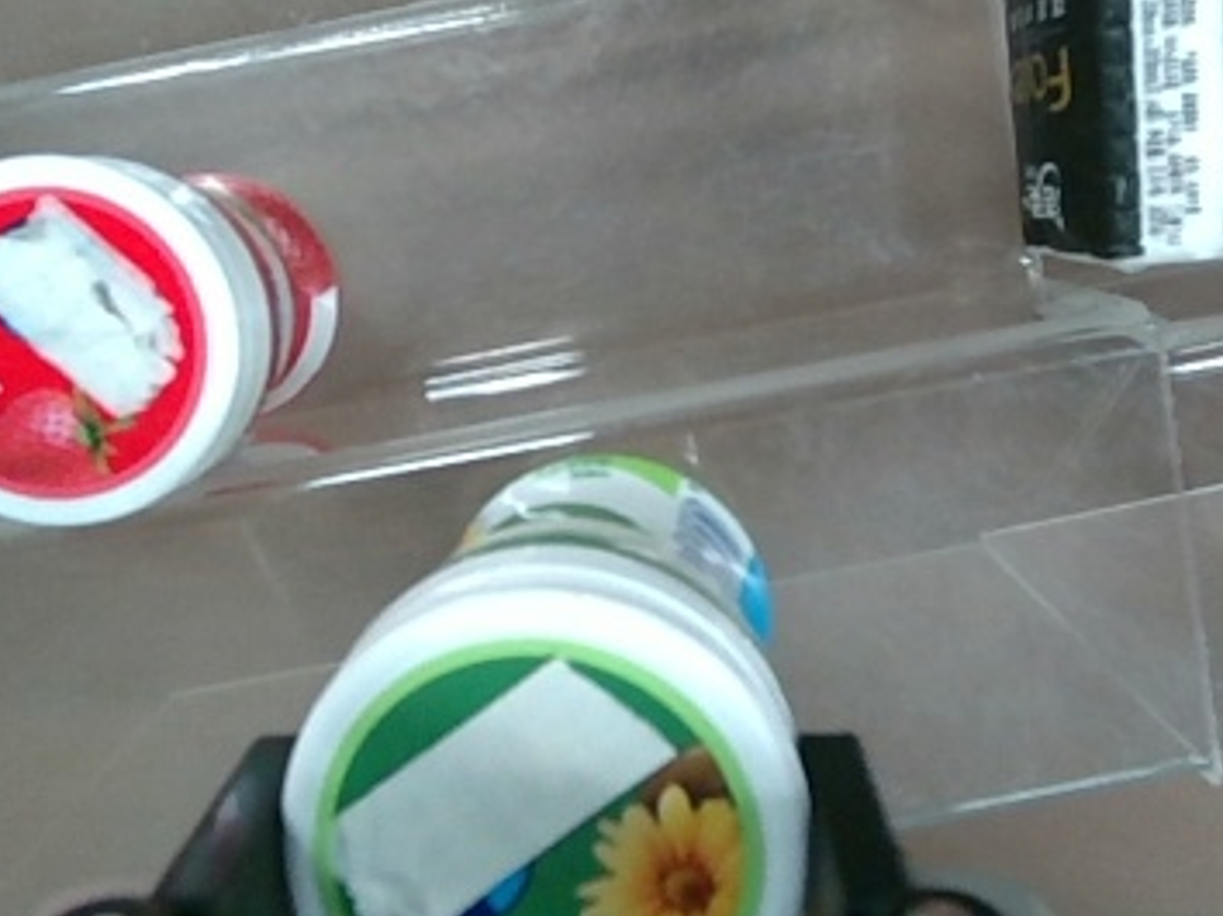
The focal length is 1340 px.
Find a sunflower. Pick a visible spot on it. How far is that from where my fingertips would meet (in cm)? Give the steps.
Where the fingertips would meet: pixel (561, 788), depth ≈ 15.5 cm
Sunflower: pixel (668, 883), depth ≈ 13.2 cm
Forward = object depth - fingertip depth = 13.2 - 15.5 = -2.3 cm
Right of the fingertips ≈ 1.2 cm
Down from the fingertips ≈ 0.2 cm
Straight-line distance = sqrt(forward^2 + right^2 + down^2) = sqrt((-2.3)^2 + 1.2^2 + 0.2^2) = 2.6 cm
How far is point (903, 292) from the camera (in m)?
0.321
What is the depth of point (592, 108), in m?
0.303
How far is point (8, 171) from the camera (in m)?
0.190
